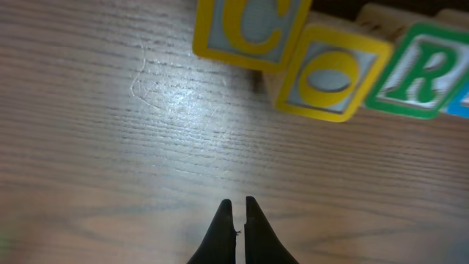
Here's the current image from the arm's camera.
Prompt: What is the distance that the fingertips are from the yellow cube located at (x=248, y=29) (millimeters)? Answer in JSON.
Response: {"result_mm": 69}

